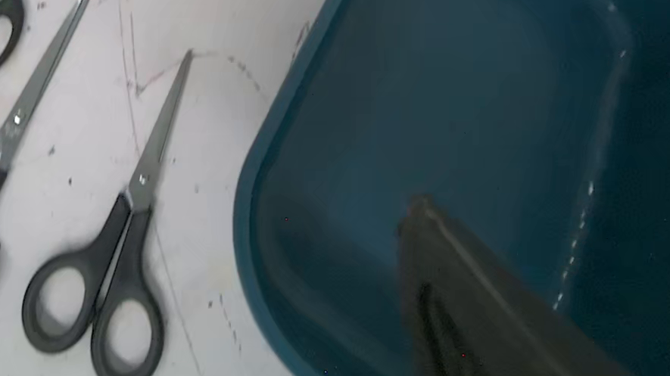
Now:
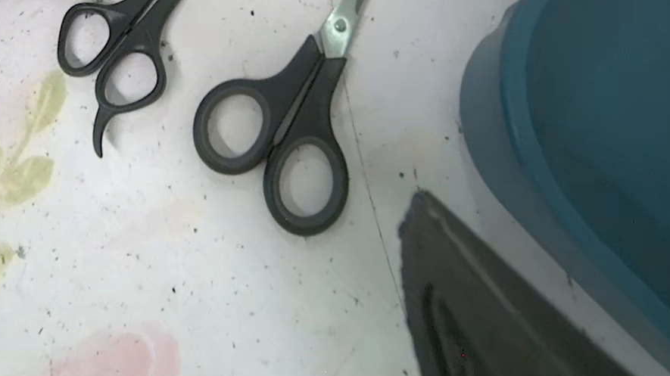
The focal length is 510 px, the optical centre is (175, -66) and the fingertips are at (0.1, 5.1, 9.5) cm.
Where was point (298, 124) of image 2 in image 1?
[116, 283]
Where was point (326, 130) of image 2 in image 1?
[140, 282]
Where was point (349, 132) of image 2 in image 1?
[162, 276]
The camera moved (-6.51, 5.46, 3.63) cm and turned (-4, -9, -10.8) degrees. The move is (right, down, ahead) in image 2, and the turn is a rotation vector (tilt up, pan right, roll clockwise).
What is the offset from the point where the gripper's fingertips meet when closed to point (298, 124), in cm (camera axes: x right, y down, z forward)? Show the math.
In image 1: (116, 283)
Lens distortion: small
With the camera's turn undone = (116, 283) rotated by (4, 9, 10.8) degrees = (139, 220)
Shift in x = 139 - 298 = -159 px
Pixels from centre = 139 - 175 = -36 px
Depth = (focal length · move right - pixels from centre · move ahead) / shift = (510 · (-6.51) - (-36) · 3.63) / (-159) = (-3320.1 - (-130.68)) / (-159) = -3189.42 / (-159) = 20.1 cm
Right of the camera ≈ 4.9 cm
Down from the camera ≈ 7.0 cm
Offset = (right, down, depth) - fingertips = (4.9, 7.0, 20.1) - (0.1, 5.1, 9.5) = (4.8, 1.9, 10.6) cm
If I closed now, would that point be between the fingertips? no
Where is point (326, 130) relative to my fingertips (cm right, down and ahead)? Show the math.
In image 1: (140, 282)
Lens distortion: small
With the camera's turn undone = (140, 282) rotated by (4, 9, 10.8) degrees = (161, 225)
Shift in x = 161 - 326 = -165 px
Pixels from centre = 161 - 175 = -14 px
Depth = (focal length · move right - pixels from centre · move ahead) / shift = (510 · (-6.51) - (-14) · 3.63) / (-165) = (-3320.1 - (-50.82)) / (-165) = -3269.28 / (-165) = 19.8 cm
Right of the camera ≈ 5.9 cm
Down from the camera ≈ 7.1 cm
Offset = (right, down, depth) - fingertips = (5.9, 7.1, 19.8) - (0.1, 5.1, 9.5) = (5.8, 2.0, 10.3) cm
If I closed now, would that point be between the fingertips? no
